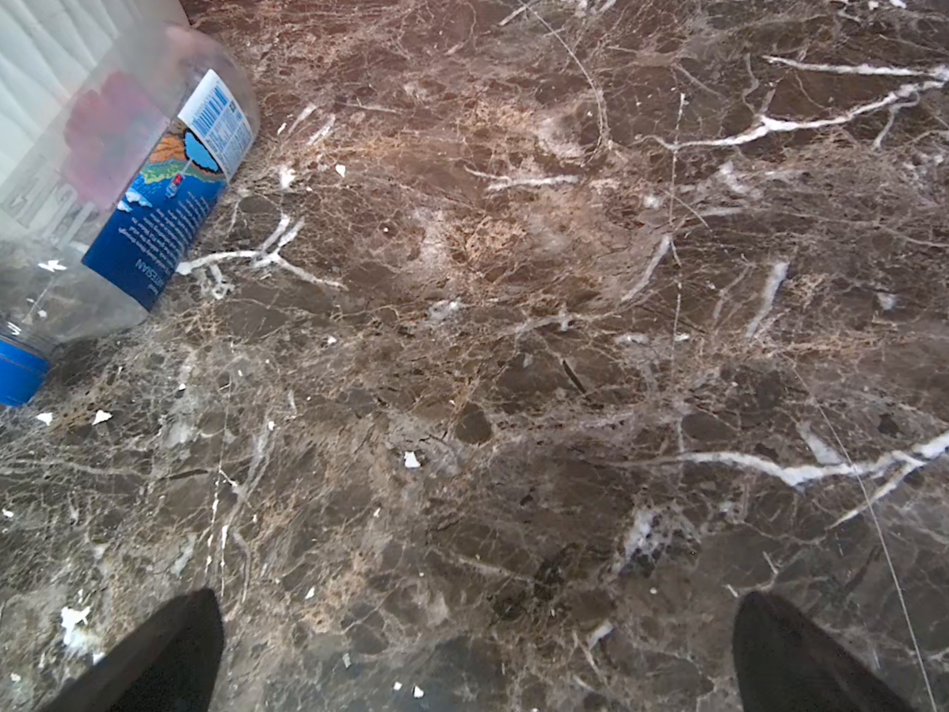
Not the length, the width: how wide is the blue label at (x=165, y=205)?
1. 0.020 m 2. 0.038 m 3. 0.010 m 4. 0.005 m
2
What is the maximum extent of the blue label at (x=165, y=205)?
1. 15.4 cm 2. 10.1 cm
2
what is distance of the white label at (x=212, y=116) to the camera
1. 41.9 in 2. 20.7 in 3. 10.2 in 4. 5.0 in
3
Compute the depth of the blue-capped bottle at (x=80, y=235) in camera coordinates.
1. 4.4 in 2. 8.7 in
2
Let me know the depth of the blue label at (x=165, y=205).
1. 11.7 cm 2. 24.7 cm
2
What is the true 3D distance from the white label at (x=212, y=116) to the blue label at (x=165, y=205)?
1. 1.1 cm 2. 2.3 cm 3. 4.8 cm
3
